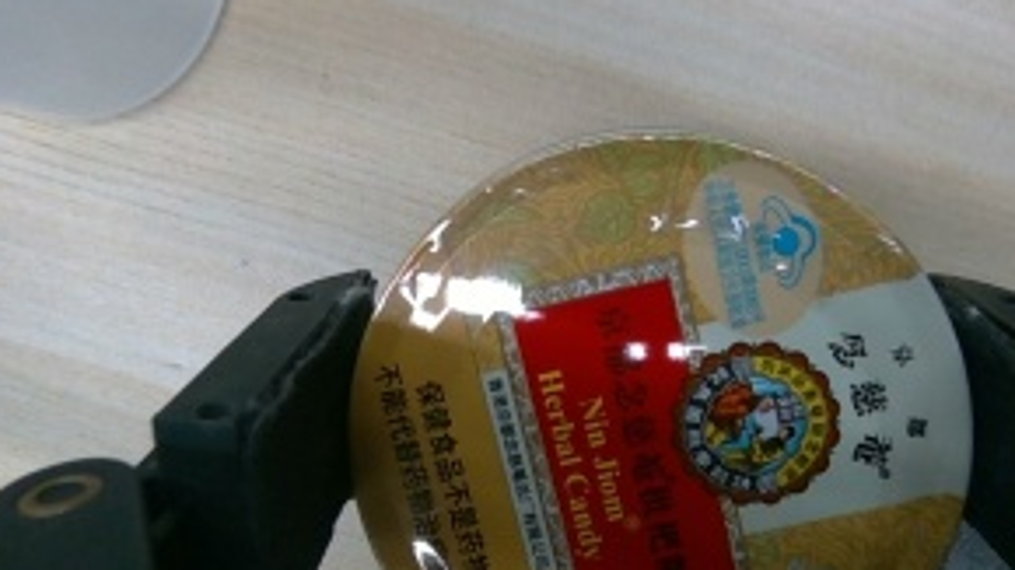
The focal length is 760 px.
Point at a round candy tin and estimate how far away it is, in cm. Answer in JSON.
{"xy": [666, 421], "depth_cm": 7.4}
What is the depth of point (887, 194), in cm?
13.9
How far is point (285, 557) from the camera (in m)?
0.068
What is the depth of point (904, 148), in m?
0.138
